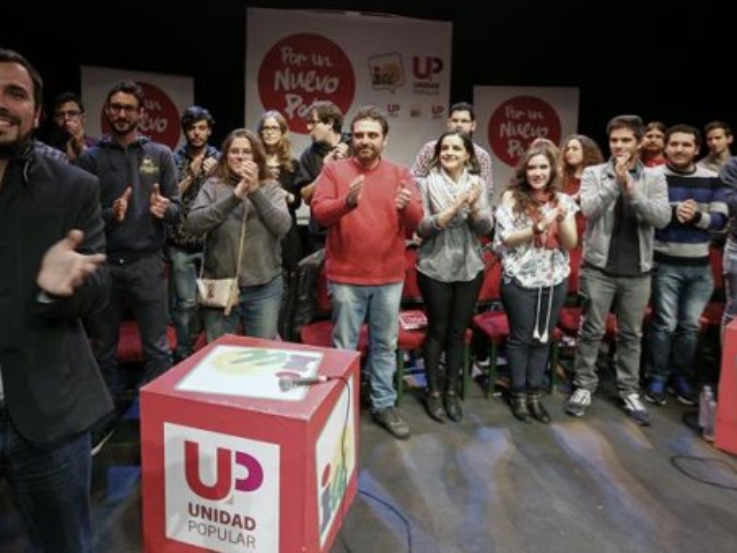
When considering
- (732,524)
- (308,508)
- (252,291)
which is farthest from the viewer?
(252,291)

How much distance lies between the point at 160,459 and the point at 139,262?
1.13m

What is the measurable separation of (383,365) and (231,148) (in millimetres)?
1223

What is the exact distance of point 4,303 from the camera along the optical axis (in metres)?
1.29

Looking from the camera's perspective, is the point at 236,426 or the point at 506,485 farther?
the point at 506,485

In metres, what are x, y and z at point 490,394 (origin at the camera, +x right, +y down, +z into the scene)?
(0.69, 0.67, 3.58)

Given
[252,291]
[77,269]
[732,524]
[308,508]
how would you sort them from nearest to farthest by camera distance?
[77,269] < [308,508] < [732,524] < [252,291]

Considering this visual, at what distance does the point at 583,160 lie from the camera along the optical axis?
3.77 meters

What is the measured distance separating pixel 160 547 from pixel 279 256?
4.46 ft

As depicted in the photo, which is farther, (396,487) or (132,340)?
(132,340)

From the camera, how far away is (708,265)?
11.1ft

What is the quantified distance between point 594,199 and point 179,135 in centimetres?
299

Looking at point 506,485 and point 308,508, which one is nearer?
point 308,508

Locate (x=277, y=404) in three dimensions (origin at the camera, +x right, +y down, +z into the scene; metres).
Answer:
(-0.25, 0.35, 1.75)

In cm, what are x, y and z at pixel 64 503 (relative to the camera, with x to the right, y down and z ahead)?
(-66, 50, 140)

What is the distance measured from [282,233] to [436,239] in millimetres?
753

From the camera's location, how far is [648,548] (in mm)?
2185

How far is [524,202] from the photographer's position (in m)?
3.09

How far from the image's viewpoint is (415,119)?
4897 mm

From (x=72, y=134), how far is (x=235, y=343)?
154 cm

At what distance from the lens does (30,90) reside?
53.1 inches

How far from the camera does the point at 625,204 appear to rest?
3178 millimetres

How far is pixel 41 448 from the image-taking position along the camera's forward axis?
4.32ft
